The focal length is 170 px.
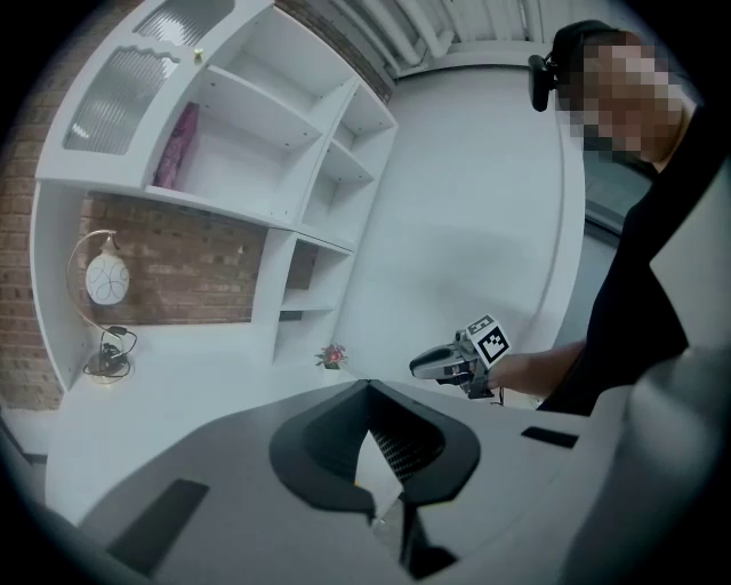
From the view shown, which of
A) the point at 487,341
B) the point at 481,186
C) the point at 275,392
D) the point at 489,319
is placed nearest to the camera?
the point at 487,341

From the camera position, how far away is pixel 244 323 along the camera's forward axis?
685mm

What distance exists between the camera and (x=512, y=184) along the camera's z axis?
1.689 feet

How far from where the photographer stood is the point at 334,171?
0.678 m

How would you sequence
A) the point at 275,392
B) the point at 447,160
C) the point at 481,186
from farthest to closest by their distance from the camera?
the point at 447,160 → the point at 481,186 → the point at 275,392

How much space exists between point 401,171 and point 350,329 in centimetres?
92.0

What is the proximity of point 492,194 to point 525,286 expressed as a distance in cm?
39.7

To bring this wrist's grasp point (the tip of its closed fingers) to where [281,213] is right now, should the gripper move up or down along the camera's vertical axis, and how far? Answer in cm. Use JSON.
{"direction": "up", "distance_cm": 33.3}

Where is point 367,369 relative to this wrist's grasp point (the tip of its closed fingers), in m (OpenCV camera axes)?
(-0.002, 0.357, 0.769)

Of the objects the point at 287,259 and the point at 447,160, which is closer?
the point at 287,259

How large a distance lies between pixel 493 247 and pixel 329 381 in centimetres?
84.7

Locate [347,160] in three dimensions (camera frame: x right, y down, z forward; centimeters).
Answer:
(-6.9, -50.4, 55.6)

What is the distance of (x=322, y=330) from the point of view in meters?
0.819

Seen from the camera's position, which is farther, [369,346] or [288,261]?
[369,346]

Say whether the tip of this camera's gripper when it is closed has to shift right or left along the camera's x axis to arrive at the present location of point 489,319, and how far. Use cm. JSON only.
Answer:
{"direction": "right", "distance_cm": 23.6}

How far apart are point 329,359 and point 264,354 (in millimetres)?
264

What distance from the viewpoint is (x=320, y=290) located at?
0.834 m

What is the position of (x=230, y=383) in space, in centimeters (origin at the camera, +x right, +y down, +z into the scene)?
(-44.8, 29.7, 44.2)

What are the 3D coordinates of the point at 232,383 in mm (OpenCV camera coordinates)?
(-443, 299, 448)

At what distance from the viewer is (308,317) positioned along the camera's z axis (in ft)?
2.903

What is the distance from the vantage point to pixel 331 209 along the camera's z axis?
811 millimetres

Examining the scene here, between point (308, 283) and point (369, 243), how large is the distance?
1.285ft

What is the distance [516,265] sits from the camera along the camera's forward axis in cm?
52.4

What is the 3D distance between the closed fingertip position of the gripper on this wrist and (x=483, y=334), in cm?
25.9

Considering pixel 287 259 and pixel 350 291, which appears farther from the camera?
pixel 350 291

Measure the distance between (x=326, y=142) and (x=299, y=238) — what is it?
1.082 feet

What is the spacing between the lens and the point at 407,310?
2.531ft
